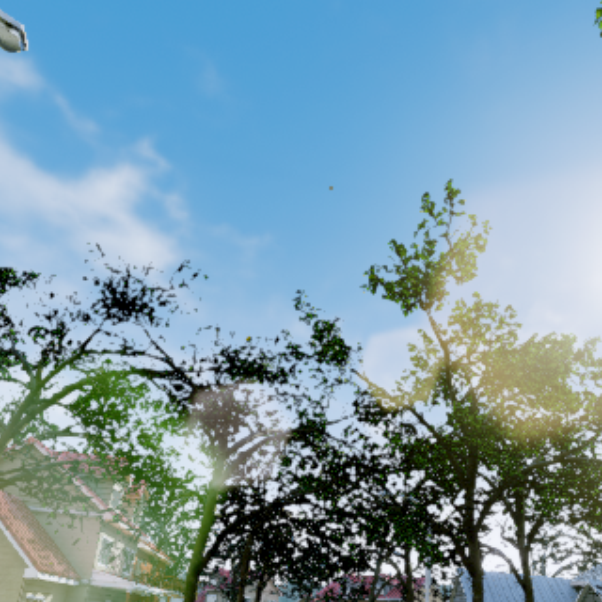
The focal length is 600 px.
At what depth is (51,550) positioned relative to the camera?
25.0m

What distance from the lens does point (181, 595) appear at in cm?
4407

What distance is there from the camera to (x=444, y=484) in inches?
1103

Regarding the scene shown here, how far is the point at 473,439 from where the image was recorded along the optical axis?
22267 millimetres

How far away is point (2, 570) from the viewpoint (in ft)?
71.0

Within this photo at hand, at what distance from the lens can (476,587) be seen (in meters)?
21.6

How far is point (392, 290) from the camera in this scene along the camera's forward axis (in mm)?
19205

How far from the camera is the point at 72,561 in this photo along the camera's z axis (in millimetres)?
26374

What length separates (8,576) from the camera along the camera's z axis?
21540 millimetres
